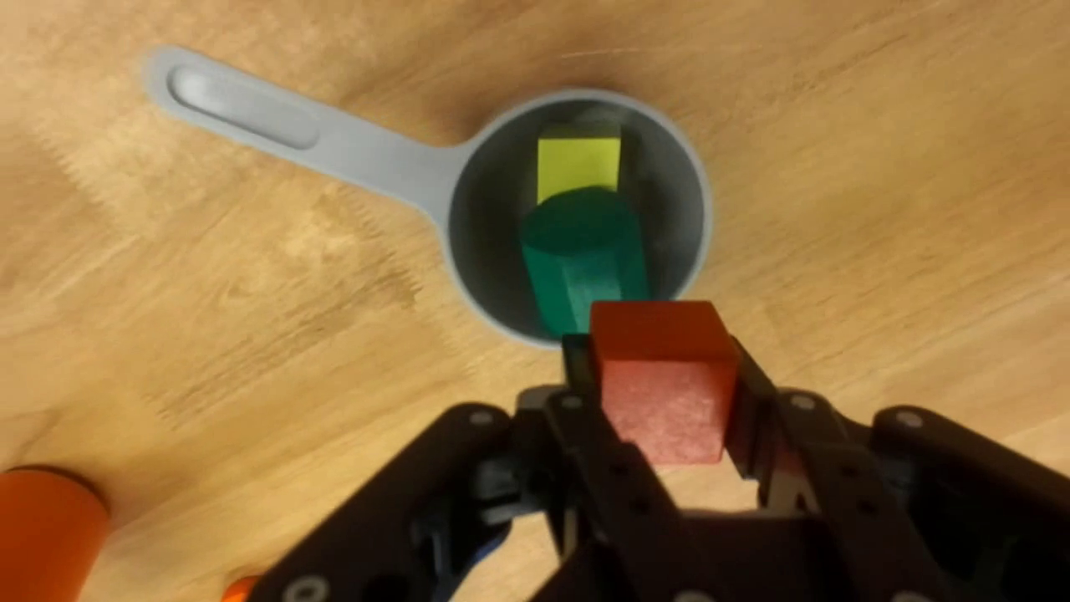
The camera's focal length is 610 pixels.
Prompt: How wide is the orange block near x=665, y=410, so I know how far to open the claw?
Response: Somewhere near 3.3 centimeters.

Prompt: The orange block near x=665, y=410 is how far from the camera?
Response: 14.5 centimeters from the camera.

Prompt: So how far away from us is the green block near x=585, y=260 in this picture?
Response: 18.5 centimeters.

